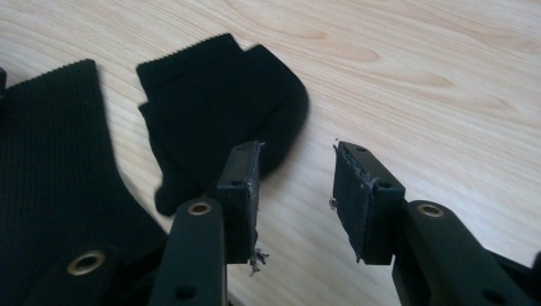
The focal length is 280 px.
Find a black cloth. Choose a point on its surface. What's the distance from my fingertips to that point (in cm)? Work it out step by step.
Where the fingertips would meet: pixel (291, 174), depth ≈ 11.2 cm
Black cloth: pixel (227, 96), depth ≈ 16.8 cm
Ahead = object depth - fingertip depth = 16.8 - 11.2 = 5.6 cm
Right of the fingertips ≈ -3.4 cm
Down from the fingertips ≈ -4.3 cm
Straight-line distance = √(ahead² + right² + down²) = √(5.6² + (-3.4)² + (-4.3)²) = 7.8 cm
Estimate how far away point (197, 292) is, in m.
0.049
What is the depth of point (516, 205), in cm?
14.5
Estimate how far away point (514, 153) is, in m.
0.158
